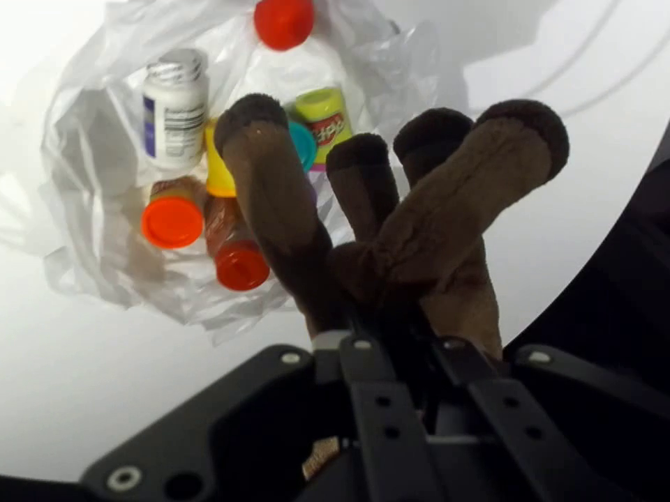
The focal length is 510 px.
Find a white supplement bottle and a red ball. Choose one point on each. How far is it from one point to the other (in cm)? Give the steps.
White supplement bottle: pixel (174, 91), depth: about 40.7 cm
Red ball: pixel (292, 26), depth: about 35.9 cm
Offset across the image: about 9.8 cm
Depth offset = 40.7 - 35.9 = 4.8 cm
Total distance = sqrt(offset across the image^2 + depth offset^2) = sqrt(9.8^2 + 4.8^2) = 10.9 cm
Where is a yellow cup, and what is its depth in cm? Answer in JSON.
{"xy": [220, 183], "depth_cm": 42.7}
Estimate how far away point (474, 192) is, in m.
0.144
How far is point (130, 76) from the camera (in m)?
0.395
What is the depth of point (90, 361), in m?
0.609
